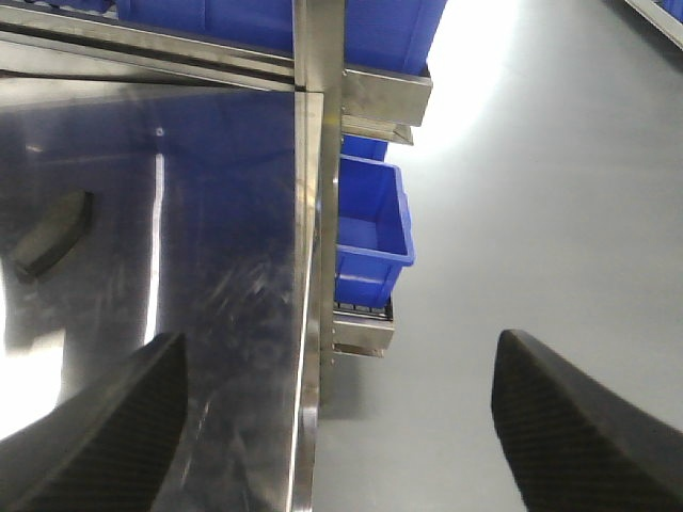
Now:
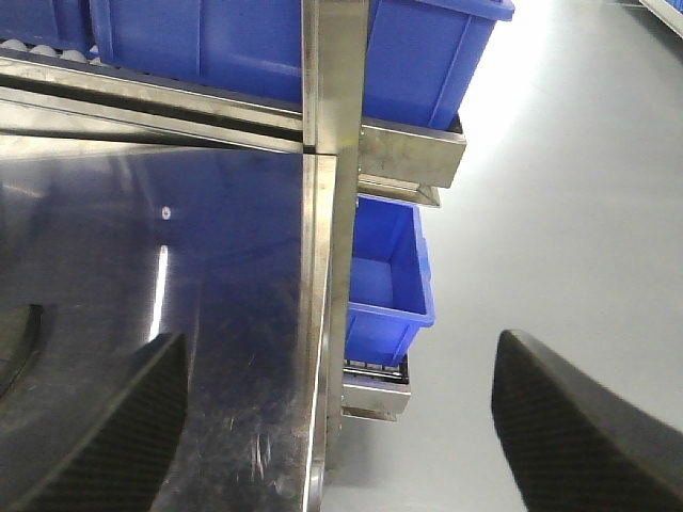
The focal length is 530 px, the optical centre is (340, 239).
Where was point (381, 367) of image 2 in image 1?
[368, 309]
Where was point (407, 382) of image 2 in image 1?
[391, 320]
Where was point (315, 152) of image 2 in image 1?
[305, 90]
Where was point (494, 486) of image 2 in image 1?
[471, 415]
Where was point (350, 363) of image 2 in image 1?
[340, 305]
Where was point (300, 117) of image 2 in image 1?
[291, 63]
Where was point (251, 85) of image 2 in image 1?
[248, 38]
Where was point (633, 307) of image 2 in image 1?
[599, 263]
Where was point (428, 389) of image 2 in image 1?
[411, 335]
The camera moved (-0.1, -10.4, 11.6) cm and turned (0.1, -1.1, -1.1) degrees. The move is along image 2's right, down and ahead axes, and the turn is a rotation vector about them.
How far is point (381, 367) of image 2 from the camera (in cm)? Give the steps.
Same point in image 1: (368, 309)
Lens distortion: small
With the camera's turn undone = (368, 309) rotated by (-0.1, 1.1, 1.1) degrees = (377, 311)
Disparity in y = 311 - 367 = -56 px
Pixels from centre = 311 - 239 = 72 px
Depth = (focal length * move down - pixels from centre * move ahead) / disparity = (530 * (-10.4) - 72 * 11.6) / (-56) = (-5512 - 835.2) / (-56) = -6347.2 / (-56) = 113.3 cm
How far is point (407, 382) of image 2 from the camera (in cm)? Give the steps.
Same point in image 1: (391, 320)
Lens distortion: small
With the camera's turn undone = (391, 320) rotated by (-0.1, 1.1, 1.1) degrees = (400, 322)
Disparity in y = 322 - 382 = -60 px
Pixels from centre = 322 - 239 = 83 px
Depth = (focal length * move down - pixels from centre * move ahead) / disparity = (530 * (-10.4) - 83 * 11.6) / (-60) = (-5512 - 962.8) / (-60) = -6474.8 / (-60) = 107.9 cm
